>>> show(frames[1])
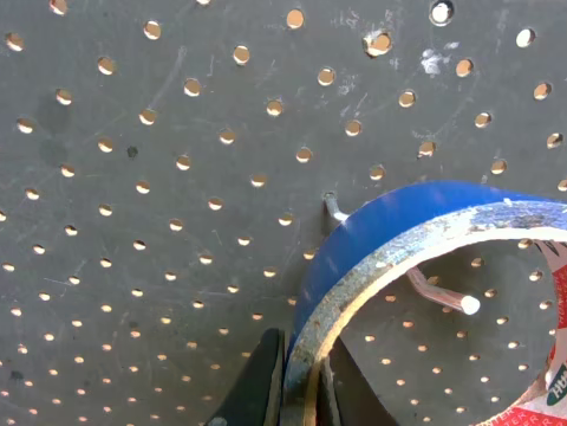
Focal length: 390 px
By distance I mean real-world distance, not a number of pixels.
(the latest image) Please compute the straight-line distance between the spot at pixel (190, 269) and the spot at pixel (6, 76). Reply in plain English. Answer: The estimated distance from the spot at pixel (6, 76) to the spot at pixel (190, 269) is 85 millimeters.
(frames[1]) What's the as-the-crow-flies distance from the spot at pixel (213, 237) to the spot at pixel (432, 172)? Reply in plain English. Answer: The spot at pixel (432, 172) lies at a distance from the spot at pixel (213, 237) of about 81 millimeters.
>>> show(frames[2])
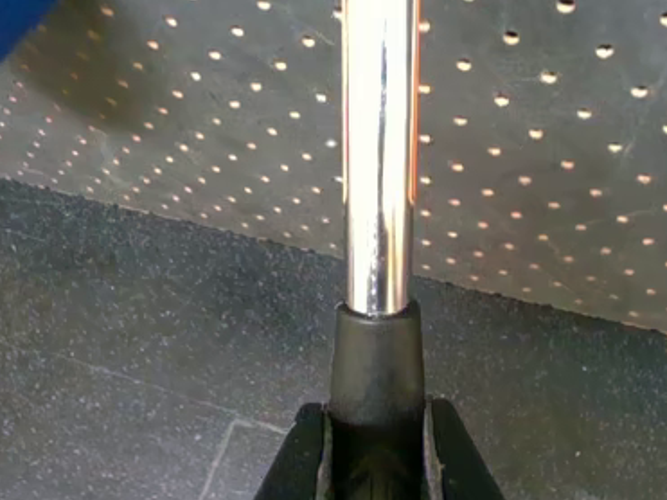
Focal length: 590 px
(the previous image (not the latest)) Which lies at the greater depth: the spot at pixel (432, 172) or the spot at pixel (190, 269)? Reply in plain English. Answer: Comparing how far the spot at pixel (432, 172) and the spot at pixel (190, 269) are from the camera, the farther is the spot at pixel (190, 269).
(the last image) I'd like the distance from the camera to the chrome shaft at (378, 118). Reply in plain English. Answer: The chrome shaft at (378, 118) is at a depth of 78 millimeters.
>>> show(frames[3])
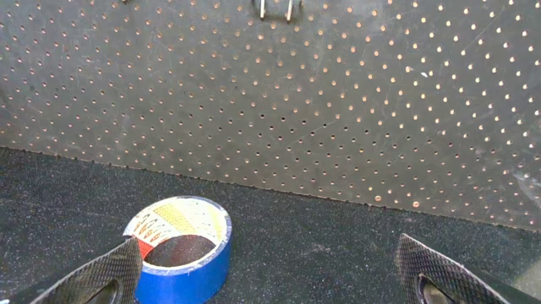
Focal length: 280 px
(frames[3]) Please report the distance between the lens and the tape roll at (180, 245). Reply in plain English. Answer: The depth of the tape roll at (180, 245) is 286 millimeters.
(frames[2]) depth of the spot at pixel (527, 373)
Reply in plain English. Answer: Relative to the camera, the spot at pixel (527, 373) sits at a depth of 286 millimeters.
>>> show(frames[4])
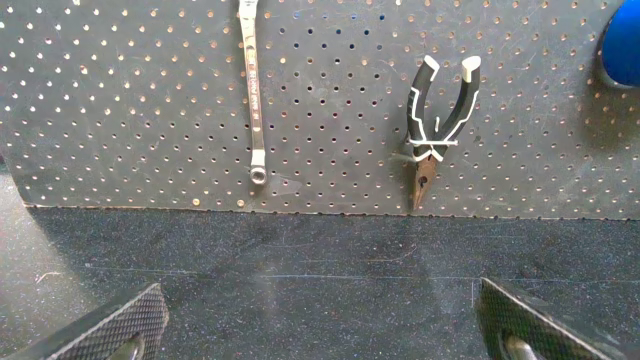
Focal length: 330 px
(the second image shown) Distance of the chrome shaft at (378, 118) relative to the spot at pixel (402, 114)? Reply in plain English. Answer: The Euclidean distance from the spot at pixel (402, 114) to the chrome shaft at (378, 118) measures 3 millimeters.
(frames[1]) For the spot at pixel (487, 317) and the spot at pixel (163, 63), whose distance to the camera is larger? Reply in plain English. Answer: Between the spot at pixel (487, 317) and the spot at pixel (163, 63), the more distant from the lens is the spot at pixel (487, 317).
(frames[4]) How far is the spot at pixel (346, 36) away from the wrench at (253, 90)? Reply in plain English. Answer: The distance of the spot at pixel (346, 36) from the wrench at (253, 90) is about 99 millimeters.
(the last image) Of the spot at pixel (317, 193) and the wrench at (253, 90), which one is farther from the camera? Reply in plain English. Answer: Between the wrench at (253, 90) and the spot at pixel (317, 193), the one lying at greater depth is the spot at pixel (317, 193).
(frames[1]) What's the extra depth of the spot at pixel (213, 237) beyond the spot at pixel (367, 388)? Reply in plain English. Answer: Measured from the camera, the spot at pixel (213, 237) sits behind the spot at pixel (367, 388) by 76 millimeters.
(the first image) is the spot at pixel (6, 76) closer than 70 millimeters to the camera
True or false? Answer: false
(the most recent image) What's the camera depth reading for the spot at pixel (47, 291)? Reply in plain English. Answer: Seen from the camera, the spot at pixel (47, 291) lies at a depth of 277 millimeters.
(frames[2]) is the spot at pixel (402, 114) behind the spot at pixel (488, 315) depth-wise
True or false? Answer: false
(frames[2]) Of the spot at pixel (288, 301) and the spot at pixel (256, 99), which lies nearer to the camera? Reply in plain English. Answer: Of the spot at pixel (288, 301) and the spot at pixel (256, 99), the one in front from the camera's view is the spot at pixel (256, 99).
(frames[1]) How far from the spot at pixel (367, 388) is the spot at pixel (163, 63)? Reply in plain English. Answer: Going straight from the spot at pixel (163, 63) to the spot at pixel (367, 388) covers 100 millimeters.
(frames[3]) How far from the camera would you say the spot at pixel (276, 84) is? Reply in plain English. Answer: The estimated depth of the spot at pixel (276, 84) from the camera is 322 millimeters.
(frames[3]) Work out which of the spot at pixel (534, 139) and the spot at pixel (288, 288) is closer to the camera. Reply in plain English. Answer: Checking the spot at pixel (534, 139) against the spot at pixel (288, 288), the one with less depth is the spot at pixel (288, 288).
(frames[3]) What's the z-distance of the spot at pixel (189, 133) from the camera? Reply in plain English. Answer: From the lens, the spot at pixel (189, 133) is about 361 millimeters away.
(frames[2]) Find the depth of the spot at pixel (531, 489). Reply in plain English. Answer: The depth of the spot at pixel (531, 489) is 264 millimeters.
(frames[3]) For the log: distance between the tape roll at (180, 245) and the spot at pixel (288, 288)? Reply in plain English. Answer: Measured in 3D, the distance from the tape roll at (180, 245) to the spot at pixel (288, 288) is 118 millimeters.
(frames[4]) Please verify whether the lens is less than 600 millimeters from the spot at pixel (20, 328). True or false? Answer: true
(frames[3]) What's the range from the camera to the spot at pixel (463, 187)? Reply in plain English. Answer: The spot at pixel (463, 187) sits 352 millimeters from the camera.
